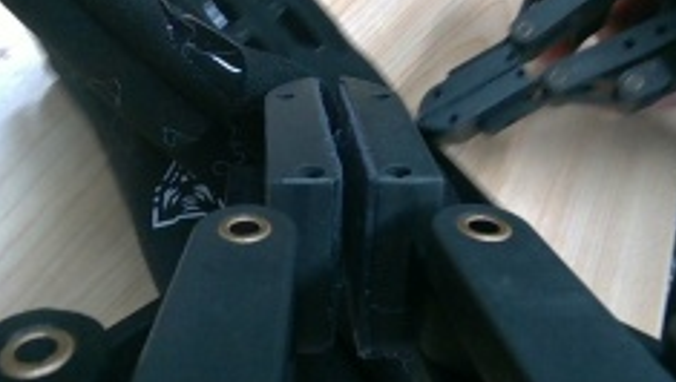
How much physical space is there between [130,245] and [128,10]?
0.080m

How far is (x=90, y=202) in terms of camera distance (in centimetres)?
16.4

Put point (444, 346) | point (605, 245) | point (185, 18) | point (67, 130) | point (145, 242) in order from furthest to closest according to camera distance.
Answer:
point (605, 245)
point (67, 130)
point (145, 242)
point (185, 18)
point (444, 346)

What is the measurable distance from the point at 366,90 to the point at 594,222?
0.185 metres

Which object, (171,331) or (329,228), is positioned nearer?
(171,331)

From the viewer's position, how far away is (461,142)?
0.229 meters

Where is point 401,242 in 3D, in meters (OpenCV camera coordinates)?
(0.008, 0.007, 0.086)

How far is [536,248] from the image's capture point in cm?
7.4

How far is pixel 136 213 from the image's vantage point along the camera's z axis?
0.147m

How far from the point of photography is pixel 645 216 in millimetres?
284

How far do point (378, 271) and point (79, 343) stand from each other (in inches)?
1.63

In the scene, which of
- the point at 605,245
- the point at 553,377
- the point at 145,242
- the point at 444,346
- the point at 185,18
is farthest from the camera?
the point at 605,245

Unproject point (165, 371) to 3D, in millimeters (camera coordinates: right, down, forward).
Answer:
(-15, 16, 54)

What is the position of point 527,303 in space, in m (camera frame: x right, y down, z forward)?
(0.019, 0.011, 0.064)

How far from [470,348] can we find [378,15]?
21.2 cm

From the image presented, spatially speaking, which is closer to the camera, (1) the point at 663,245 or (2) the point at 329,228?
(2) the point at 329,228

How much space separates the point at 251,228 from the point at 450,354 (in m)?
0.028

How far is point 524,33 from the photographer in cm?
21.8

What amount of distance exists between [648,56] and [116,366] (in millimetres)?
192

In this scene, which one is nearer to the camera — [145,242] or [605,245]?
[145,242]

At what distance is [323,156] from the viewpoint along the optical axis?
0.088 m

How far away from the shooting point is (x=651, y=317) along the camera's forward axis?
0.835ft

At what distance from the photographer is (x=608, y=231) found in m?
0.266
